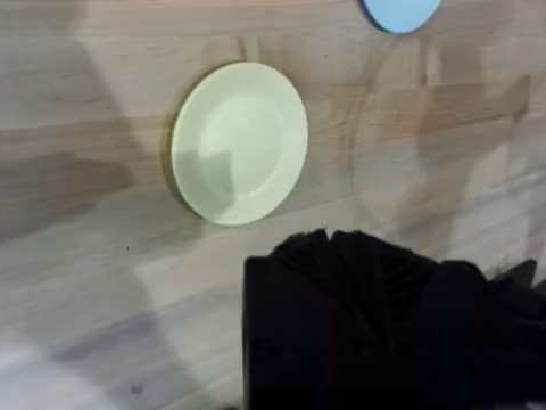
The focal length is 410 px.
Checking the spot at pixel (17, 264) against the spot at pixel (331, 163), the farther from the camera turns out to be the spot at pixel (331, 163).
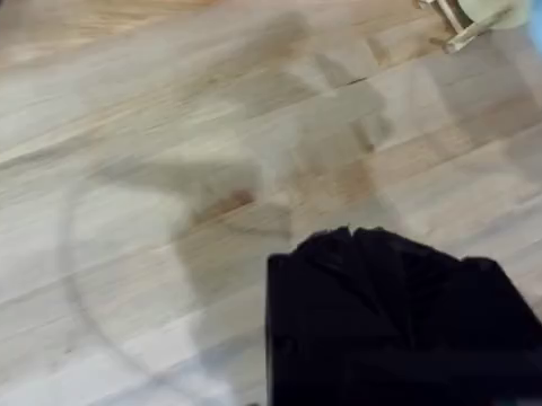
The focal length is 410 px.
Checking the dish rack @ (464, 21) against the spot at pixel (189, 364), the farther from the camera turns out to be the dish rack @ (464, 21).
